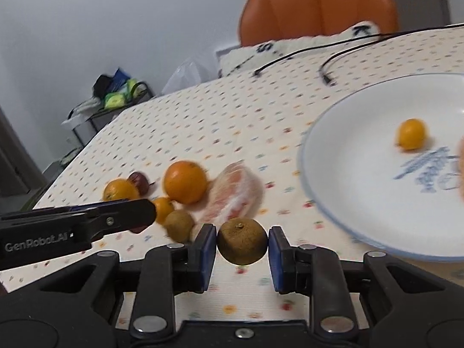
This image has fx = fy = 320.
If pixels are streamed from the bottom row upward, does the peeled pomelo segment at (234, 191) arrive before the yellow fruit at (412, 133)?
Yes.
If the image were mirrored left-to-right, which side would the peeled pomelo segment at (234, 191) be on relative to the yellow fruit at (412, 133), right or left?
Right.
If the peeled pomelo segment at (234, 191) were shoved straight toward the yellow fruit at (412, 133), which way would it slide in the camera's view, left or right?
Right.
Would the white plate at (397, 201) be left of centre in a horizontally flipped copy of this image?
Yes.
